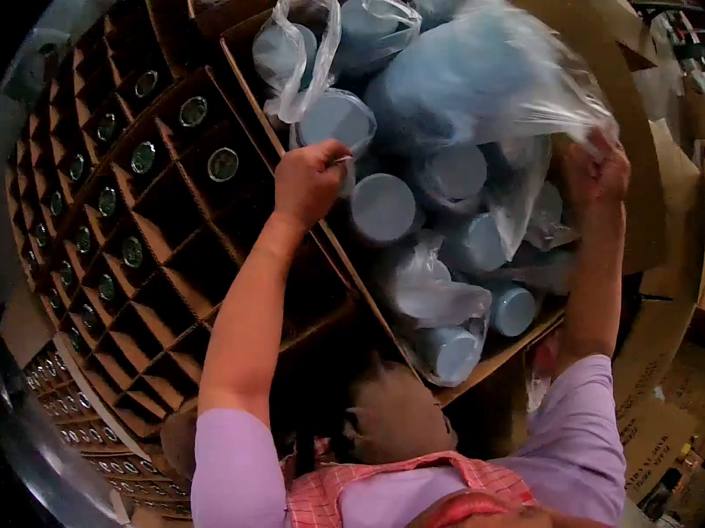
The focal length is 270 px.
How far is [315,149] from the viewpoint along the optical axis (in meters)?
0.268

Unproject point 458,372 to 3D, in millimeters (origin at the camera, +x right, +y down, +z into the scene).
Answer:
(173, 181, 404)

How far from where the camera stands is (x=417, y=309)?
374mm

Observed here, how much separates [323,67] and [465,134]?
18.2 centimetres

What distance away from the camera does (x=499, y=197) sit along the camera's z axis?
36.7 cm

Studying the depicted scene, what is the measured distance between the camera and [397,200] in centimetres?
34.4

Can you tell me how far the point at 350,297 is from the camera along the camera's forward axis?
0.395 metres

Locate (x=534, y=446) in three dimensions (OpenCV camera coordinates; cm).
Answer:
(18.8, 19.4, 19.1)

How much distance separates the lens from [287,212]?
0.273 metres

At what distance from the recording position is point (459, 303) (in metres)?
0.366

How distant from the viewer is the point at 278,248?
272 mm

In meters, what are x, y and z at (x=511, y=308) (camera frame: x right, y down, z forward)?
(0.276, 0.078, 0.416)

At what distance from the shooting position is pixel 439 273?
36.5cm

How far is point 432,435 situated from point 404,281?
20.4 cm

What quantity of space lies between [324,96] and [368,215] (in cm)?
17.2

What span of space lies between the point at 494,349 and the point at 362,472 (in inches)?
13.25
